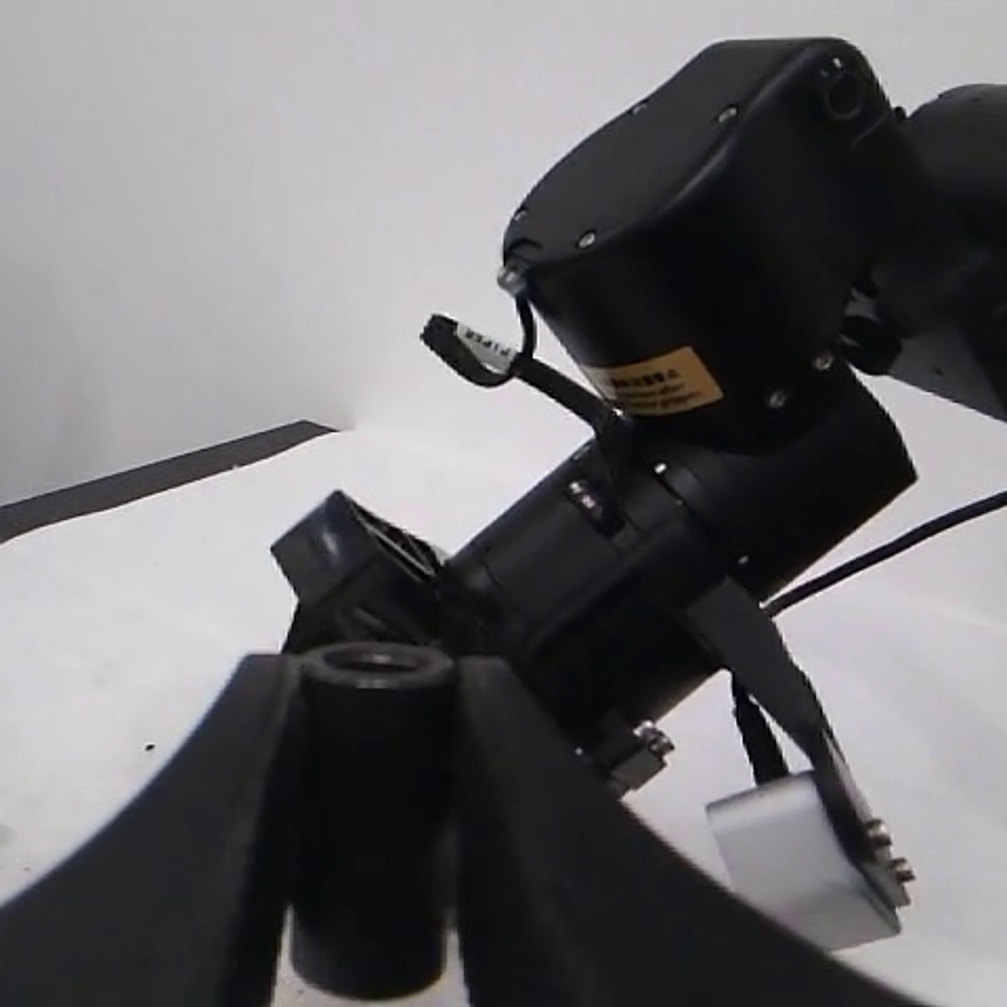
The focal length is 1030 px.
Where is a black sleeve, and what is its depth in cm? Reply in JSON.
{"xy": [368, 840], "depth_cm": 10.5}
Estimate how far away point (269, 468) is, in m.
0.849
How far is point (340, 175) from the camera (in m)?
0.914
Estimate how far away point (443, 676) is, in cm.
10.9
